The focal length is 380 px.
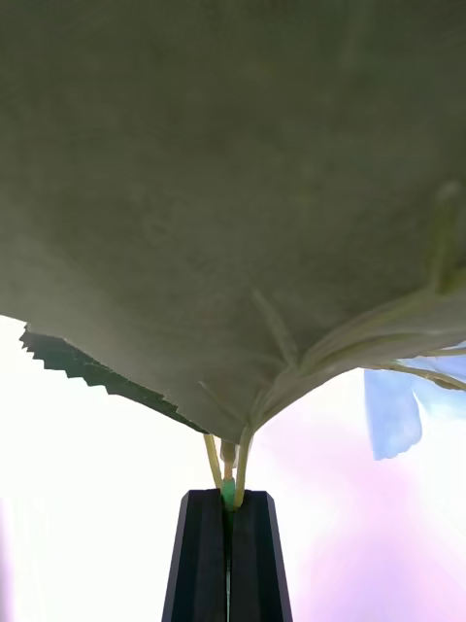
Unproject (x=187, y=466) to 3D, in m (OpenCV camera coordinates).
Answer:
(-0.030, 0.107, 0.261)

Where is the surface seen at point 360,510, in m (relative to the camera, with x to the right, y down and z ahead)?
(0.089, 0.137, 0.259)

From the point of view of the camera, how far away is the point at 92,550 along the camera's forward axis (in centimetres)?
24.5

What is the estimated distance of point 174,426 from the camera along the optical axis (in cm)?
26.8

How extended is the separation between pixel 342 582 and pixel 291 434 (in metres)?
0.098

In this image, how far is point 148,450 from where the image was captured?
263 millimetres

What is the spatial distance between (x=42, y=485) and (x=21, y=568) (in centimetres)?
4.9

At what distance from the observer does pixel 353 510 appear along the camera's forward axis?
0.849 ft

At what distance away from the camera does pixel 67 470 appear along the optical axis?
0.843 feet

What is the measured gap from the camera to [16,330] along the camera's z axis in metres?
0.281

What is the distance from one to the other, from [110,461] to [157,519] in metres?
0.050

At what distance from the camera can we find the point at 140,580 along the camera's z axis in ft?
0.794

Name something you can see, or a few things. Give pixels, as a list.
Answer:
- big leaf (233, 194)

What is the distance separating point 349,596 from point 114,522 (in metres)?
0.162

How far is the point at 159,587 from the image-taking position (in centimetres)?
24.2
